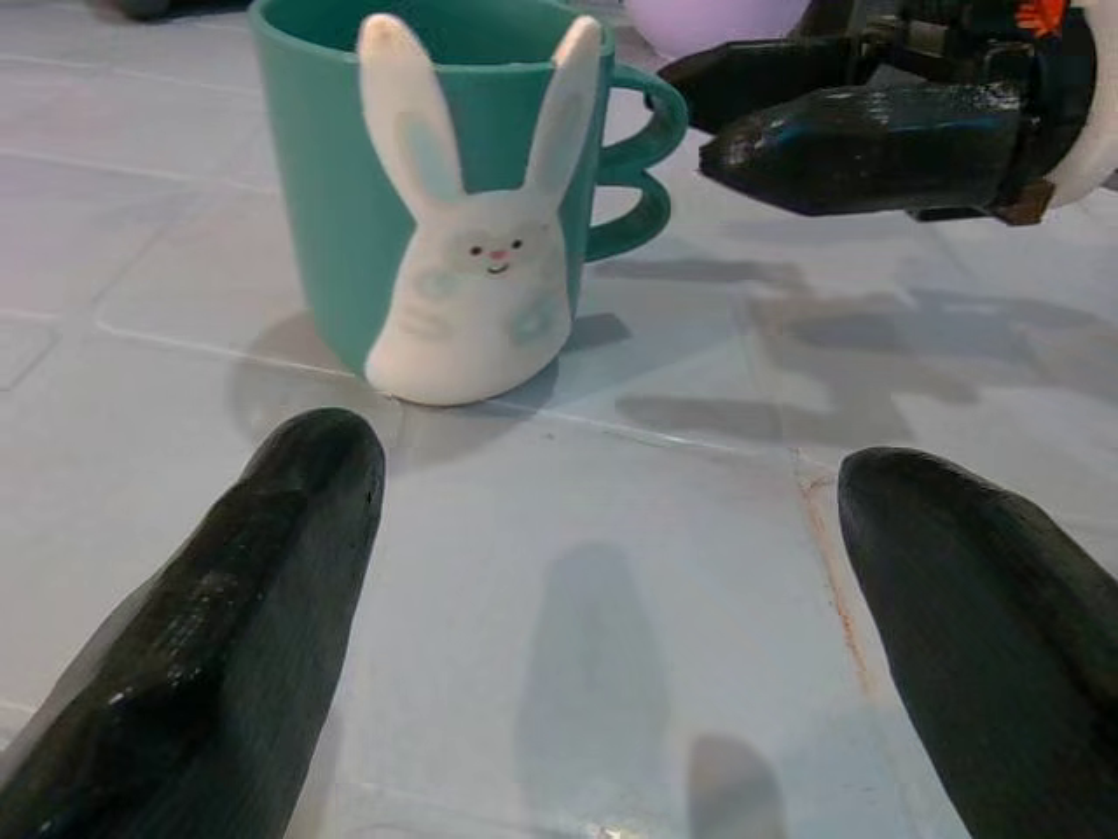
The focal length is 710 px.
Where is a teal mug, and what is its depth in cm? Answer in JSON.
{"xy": [441, 123], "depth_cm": 13.6}
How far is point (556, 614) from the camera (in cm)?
15.2
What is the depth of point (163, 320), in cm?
21.9
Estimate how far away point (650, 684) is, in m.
0.142
